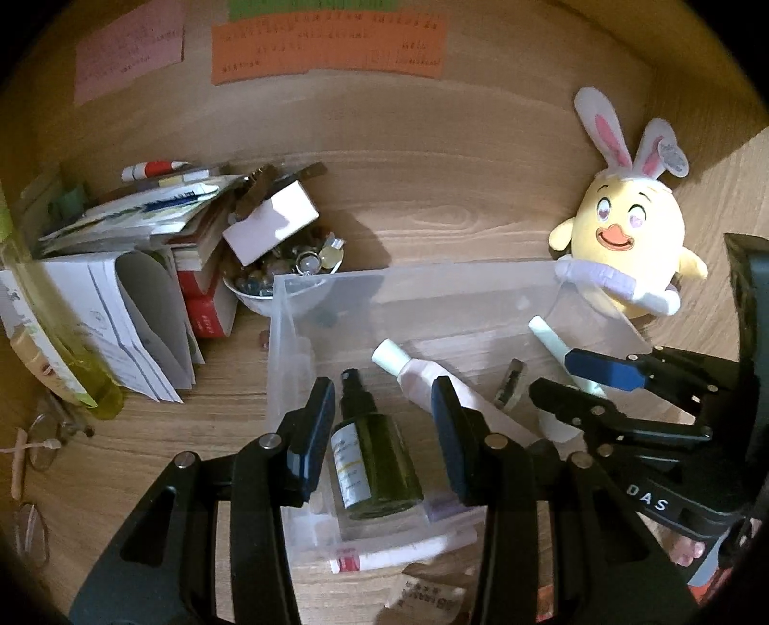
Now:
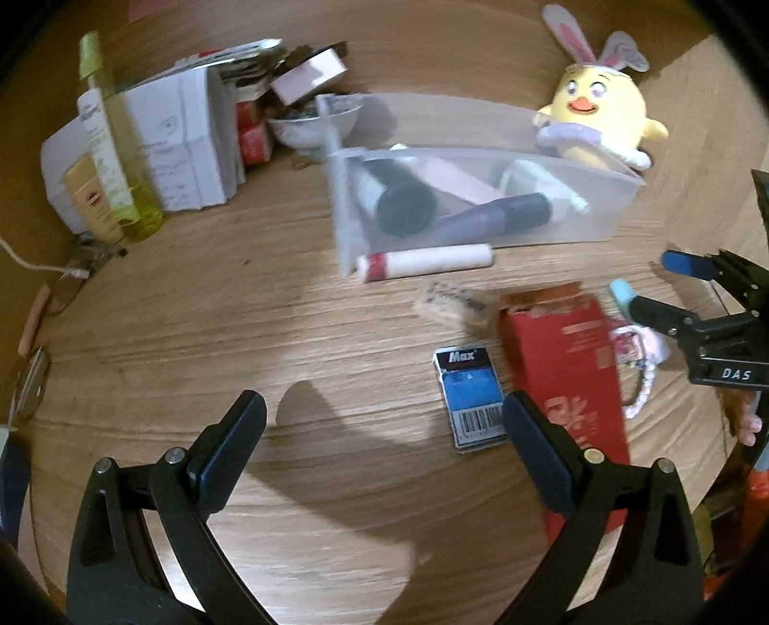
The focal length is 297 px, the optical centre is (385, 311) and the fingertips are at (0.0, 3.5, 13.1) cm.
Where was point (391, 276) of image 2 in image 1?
[365, 569]
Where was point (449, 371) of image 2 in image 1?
out of view
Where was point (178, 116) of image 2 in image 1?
[103, 314]
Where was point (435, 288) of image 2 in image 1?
[407, 590]
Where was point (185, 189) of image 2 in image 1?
[137, 379]
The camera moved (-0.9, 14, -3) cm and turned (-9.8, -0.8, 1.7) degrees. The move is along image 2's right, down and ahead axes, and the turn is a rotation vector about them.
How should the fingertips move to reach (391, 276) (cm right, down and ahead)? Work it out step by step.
Same point in image 1: (365, 569)
Lens distortion: too large to triangulate
Estimated depth ≈ 16.9 cm
Right of the camera = (x - centre x) · depth / focal length = (391 - 385) · 16.9 / 297 = 0.3 cm
Down from the camera = (y - centre y) · depth / focal length = (276 - 311) · 16.9 / 297 = -2.0 cm
Offset = (right, down, depth) - fingertips = (0.3, -2.0, 16.9) - (0.0, 3.5, 13.1) = (0.3, -5.5, 3.8) cm
If I closed now, would that point be between the fingertips? no
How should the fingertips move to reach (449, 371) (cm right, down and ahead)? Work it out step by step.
Same point in image 1: out of view, so can't triangulate
Estimated depth ≈ 13.0 cm
Right of the camera = (x - centre x) · depth / focal length = (449 - 385) · 13.0 / 297 = 2.8 cm
Down from the camera = (y - centre y) · depth / focal length = (371 - 311) · 13.0 / 297 = 2.6 cm
Offset = (right, down, depth) - fingertips = (2.8, 2.6, 13.0) - (0.0, 3.5, 13.1) = (2.8, -0.9, -0.1) cm
If I closed now, would that point be between the fingertips? maybe
